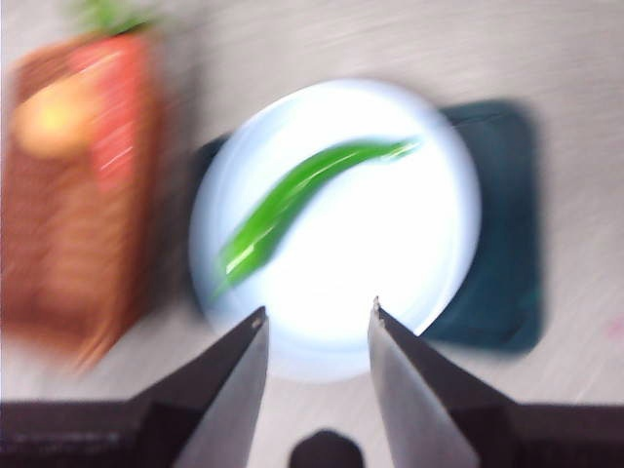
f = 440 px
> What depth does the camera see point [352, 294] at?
30.8 cm.
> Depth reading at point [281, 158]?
34.5 cm.
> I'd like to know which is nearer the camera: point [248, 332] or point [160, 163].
Point [248, 332].
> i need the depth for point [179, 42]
43.0 cm.
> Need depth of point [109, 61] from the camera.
34.7 cm.
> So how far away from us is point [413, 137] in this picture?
30.6 cm.
